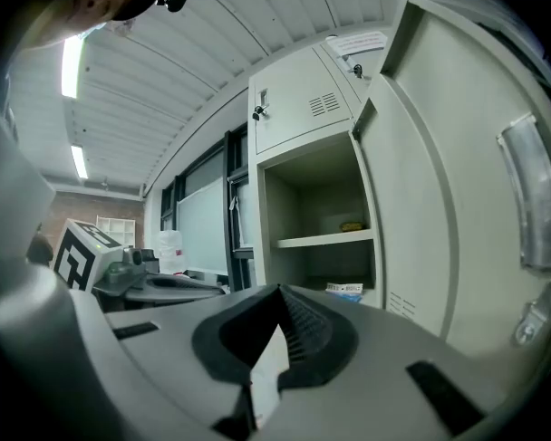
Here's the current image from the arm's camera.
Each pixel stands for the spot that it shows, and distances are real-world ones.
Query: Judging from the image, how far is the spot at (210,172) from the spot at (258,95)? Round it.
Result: 1.9 metres
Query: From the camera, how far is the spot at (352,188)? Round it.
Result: 0.6 metres
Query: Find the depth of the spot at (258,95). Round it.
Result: 0.4 metres
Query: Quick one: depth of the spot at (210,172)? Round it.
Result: 2.0 metres
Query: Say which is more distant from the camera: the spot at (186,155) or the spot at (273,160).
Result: The spot at (186,155)
